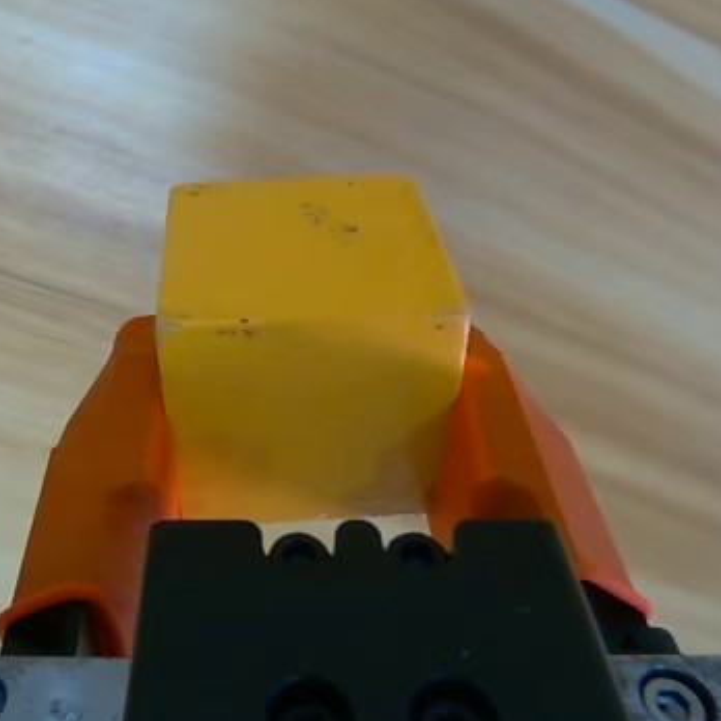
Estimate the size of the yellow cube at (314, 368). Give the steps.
Real span: about 5.5 cm
Endpoints: (306, 179), (321, 516)
Span in the image = sqrt((321 - 306)^2 + (516 - 179)^2) = 337 px
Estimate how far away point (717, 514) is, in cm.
24.7
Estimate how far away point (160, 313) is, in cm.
11.2
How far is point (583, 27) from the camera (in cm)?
18.3
